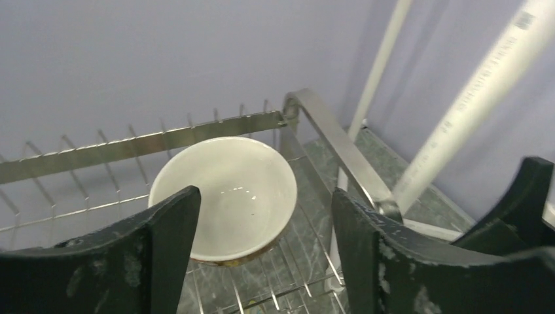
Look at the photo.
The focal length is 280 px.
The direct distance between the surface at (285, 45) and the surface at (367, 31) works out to 24 cm.
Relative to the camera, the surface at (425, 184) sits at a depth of 27 cm.
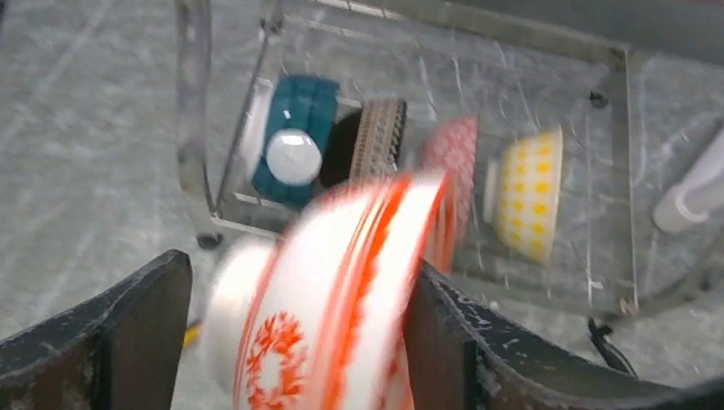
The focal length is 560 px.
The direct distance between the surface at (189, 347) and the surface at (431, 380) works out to 42 cm.
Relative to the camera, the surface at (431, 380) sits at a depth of 11 cm.
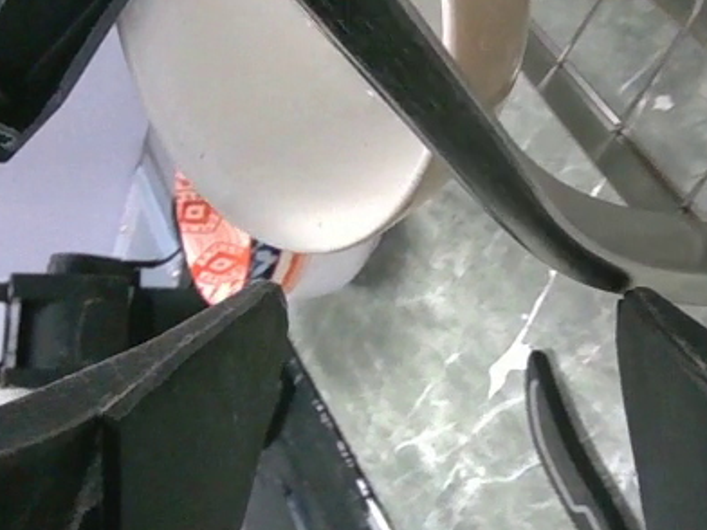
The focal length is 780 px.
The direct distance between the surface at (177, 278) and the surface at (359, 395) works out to 21 cm.
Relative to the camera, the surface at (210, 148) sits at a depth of 20 cm.
